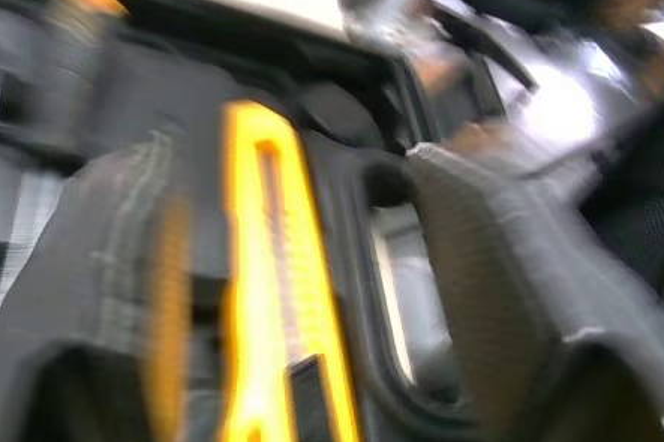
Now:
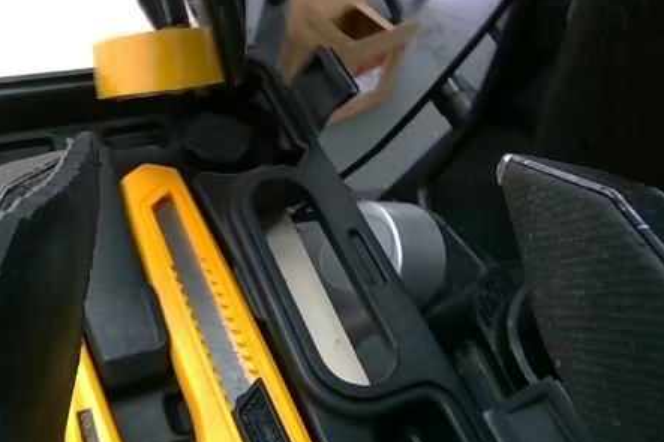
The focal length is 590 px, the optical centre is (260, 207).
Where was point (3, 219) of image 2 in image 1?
on the gripper
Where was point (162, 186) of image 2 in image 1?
[270, 131]
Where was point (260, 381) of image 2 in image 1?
[320, 356]
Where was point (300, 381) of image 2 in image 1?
[364, 372]
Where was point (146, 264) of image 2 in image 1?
[235, 193]
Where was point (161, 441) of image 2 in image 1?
[199, 371]
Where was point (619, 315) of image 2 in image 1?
on the gripper
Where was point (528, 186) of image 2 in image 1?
on the gripper
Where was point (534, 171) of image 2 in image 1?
on the gripper
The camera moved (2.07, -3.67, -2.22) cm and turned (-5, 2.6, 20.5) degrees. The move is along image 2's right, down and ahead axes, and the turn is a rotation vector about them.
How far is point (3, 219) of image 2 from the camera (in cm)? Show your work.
Match in image 1: it moves with the camera, so can't triangulate
Depth by eye ≈ 6.5 cm
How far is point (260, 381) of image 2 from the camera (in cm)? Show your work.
Match in image 1: (320, 356)
Lens distortion: small
Without the rotation = (320, 356) rotated by (5, -2.6, -20.5) degrees = (331, 278)
Disparity in y = 278 - 381 = -103 px
Pixels from centre = 278 - 207 = 71 px
Depth = (focal length × move down - pixels from centre × move ahead) / disparity = (590 × (-3.67) - 71 × (-2.22)) / (-103) = (-2165.3 - (-157.62)) / (-103) = -2007.68 / (-103) = 19.5 cm
